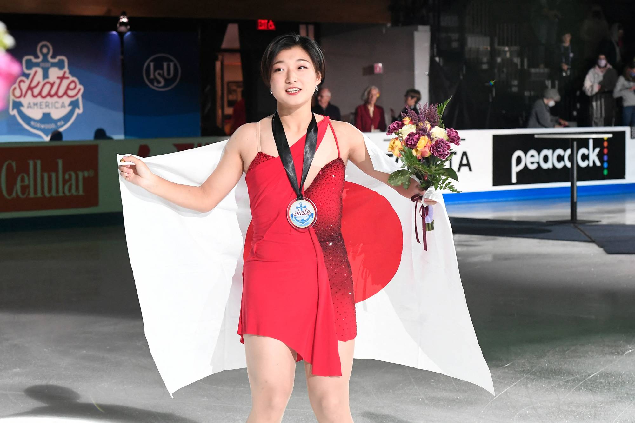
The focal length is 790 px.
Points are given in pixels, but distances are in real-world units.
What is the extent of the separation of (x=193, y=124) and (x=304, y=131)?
15757 mm

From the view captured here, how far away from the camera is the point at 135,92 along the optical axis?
17531mm

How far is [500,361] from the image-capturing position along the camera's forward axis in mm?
4930

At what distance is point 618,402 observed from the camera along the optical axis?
13.4 feet

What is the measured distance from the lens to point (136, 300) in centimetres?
684

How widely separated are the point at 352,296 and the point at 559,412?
1.73 m

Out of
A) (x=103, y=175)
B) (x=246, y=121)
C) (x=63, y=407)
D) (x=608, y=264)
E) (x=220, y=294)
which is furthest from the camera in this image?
(x=246, y=121)

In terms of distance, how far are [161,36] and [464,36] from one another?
732cm

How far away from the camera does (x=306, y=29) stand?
18.4m

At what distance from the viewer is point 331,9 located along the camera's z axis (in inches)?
720

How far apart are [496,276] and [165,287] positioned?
4.93m

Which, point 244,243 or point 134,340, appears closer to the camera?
point 244,243

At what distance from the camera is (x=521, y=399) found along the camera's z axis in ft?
13.8

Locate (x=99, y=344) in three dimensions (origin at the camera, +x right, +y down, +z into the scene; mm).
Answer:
(-1507, 921, 5465)

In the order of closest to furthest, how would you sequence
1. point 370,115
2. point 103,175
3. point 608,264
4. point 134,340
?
point 134,340 → point 608,264 → point 103,175 → point 370,115

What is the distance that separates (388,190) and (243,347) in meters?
0.91

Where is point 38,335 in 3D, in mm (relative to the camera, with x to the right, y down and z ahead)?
(-2025, 899, 5730)

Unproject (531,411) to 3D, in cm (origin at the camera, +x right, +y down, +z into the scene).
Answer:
(109, 102, 402)

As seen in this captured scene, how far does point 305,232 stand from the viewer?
2730mm

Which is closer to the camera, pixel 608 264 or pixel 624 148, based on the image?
pixel 608 264

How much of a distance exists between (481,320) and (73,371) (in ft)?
9.78

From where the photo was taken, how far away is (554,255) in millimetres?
8812
